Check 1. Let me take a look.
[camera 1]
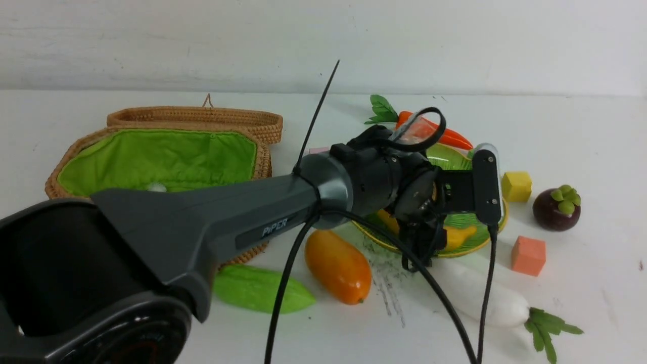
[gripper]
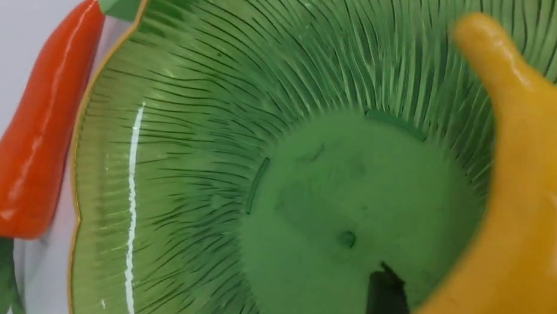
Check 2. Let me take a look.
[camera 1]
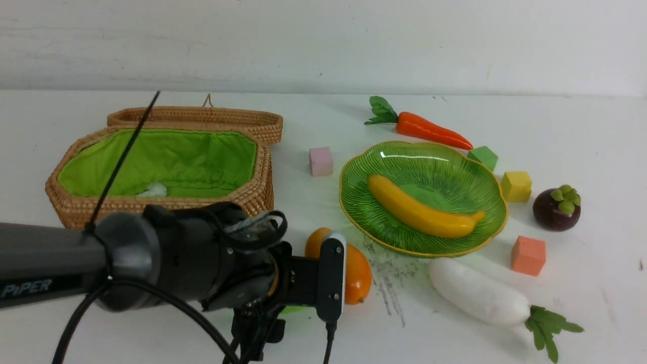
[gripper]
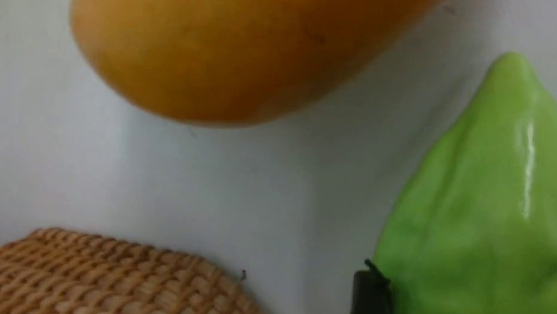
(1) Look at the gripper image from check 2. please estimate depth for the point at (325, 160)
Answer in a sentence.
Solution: The point at (325, 160) is at a depth of 15.3 cm.
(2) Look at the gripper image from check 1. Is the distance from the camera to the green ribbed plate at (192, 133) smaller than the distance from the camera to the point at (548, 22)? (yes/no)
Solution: No.
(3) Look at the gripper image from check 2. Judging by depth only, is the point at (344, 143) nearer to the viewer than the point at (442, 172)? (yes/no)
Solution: No.
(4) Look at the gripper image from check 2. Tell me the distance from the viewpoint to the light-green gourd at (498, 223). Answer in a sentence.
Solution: By my estimate, the light-green gourd at (498, 223) is 10.5 cm from the camera.
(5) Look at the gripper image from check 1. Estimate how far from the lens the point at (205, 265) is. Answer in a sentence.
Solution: The point at (205, 265) appears at a camera distance of 25.6 cm.
